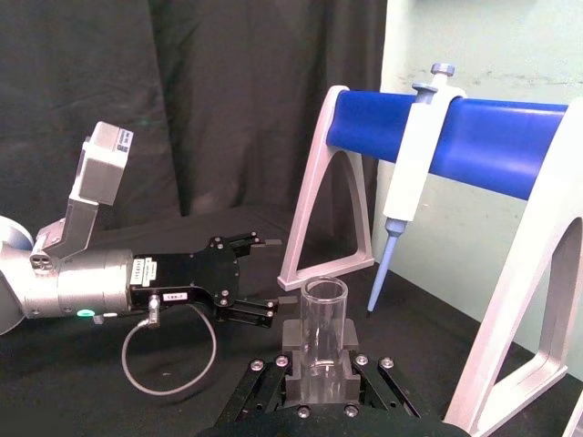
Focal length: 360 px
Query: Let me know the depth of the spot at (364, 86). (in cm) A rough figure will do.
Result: 82
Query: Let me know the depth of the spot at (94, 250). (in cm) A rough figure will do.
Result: 32
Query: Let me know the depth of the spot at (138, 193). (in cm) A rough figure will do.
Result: 71
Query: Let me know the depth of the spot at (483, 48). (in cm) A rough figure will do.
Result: 65
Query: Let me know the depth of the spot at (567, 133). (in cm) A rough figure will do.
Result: 23
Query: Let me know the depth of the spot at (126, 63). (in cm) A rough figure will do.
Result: 61
